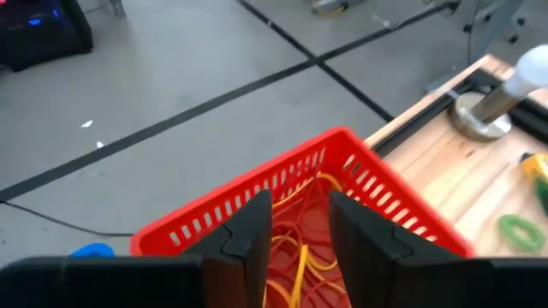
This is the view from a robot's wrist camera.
In the direction the gripper is pointing, how far off is the red basket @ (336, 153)? Use a full sentence. -> The forward distance from the fingertips along the gripper's axis to the red basket is 9.5 centimetres.
Is the red basket left or right of the gripper, and by how much? Use a full sentence. -> Measured left/right from the fingertips, the red basket sits 3.3 centimetres to the right.
